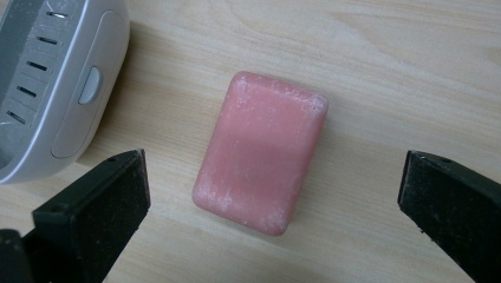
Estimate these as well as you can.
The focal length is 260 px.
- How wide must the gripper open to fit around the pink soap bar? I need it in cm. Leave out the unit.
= 5.0
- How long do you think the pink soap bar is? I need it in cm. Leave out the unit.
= 7.4
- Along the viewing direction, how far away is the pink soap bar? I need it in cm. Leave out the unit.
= 12.8
